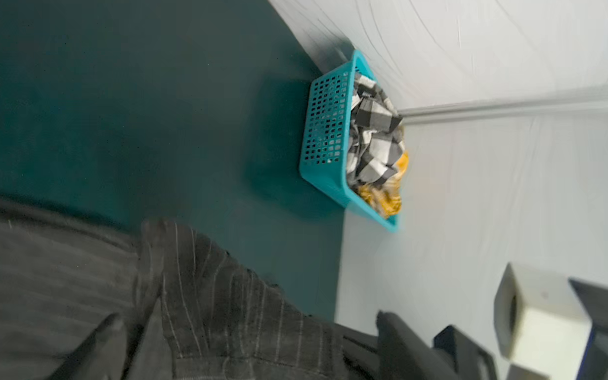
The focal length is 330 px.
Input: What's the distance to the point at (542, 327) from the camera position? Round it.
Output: Around 15 cm
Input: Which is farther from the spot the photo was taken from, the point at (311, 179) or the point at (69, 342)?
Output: The point at (311, 179)
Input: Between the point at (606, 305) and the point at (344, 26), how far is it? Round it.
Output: Around 55 cm
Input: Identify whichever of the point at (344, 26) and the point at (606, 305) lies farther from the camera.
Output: The point at (344, 26)
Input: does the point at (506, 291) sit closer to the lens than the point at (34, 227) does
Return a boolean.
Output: True
